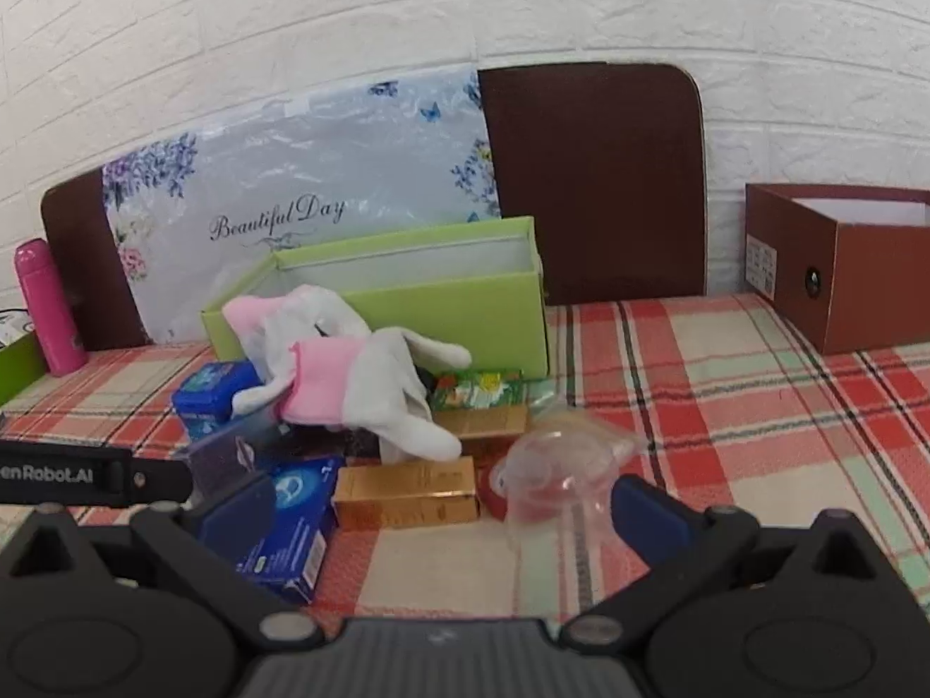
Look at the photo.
| the brown box at (410, 495) real-world length | 79mm |
| the pink bottle camera depth | 554mm |
| sensor-to-brown box at (410, 495) distance | 277mm |
